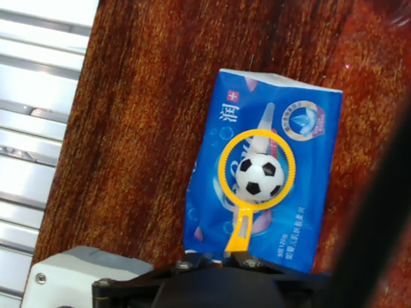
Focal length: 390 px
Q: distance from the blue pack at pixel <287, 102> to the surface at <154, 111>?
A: Around 4.6 inches.
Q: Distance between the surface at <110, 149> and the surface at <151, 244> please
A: Around 3.5 inches.
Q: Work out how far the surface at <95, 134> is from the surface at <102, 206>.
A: Around 2.5 inches.
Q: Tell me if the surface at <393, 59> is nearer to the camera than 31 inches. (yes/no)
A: Yes.
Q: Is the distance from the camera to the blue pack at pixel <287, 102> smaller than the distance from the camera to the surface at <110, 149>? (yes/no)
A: Yes.
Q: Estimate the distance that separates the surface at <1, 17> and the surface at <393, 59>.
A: Around 13.7 inches.
